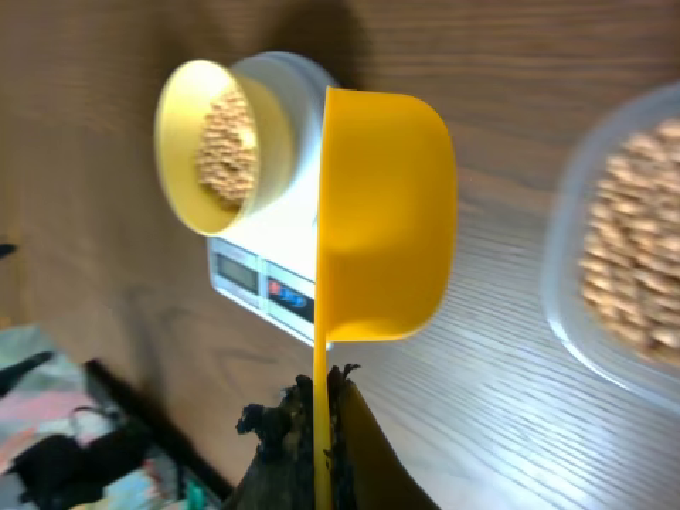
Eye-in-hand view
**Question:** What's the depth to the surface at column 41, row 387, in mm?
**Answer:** About 1086 mm.

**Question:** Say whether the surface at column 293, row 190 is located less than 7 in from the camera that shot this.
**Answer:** nope

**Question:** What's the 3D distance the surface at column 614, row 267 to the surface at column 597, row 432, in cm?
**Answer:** Roughly 12.4 cm.

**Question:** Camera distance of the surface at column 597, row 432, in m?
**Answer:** The depth is 0.267 m.

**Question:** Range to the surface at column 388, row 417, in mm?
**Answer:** 361 mm.

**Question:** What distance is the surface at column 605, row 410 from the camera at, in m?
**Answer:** Approximately 0.261 m.

